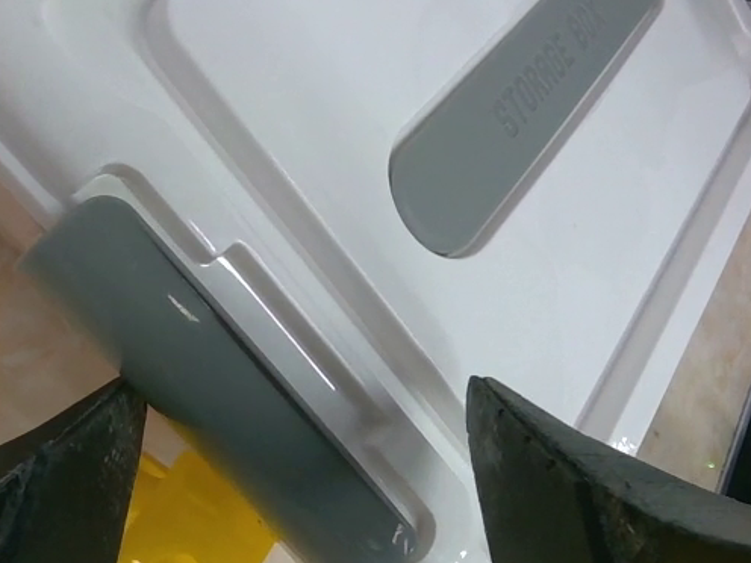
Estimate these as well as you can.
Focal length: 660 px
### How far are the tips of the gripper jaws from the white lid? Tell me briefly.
Distance from the fingertips to the white lid: 2.8 in.

